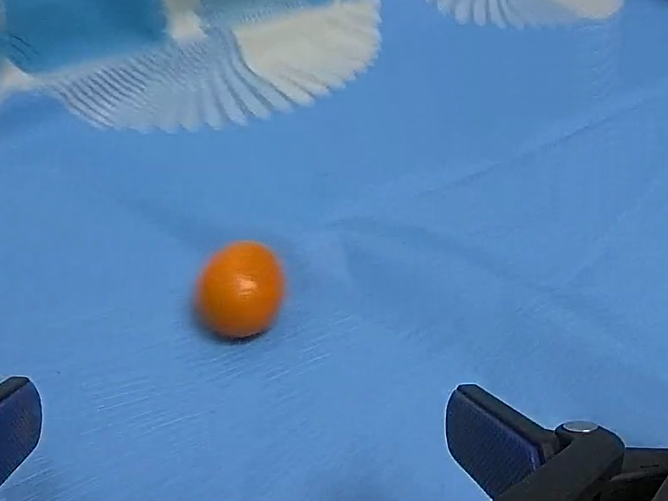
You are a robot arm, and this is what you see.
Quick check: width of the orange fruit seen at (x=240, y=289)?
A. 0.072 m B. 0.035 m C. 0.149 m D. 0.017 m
B. 0.035 m
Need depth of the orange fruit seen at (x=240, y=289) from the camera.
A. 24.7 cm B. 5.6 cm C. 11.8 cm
A. 24.7 cm
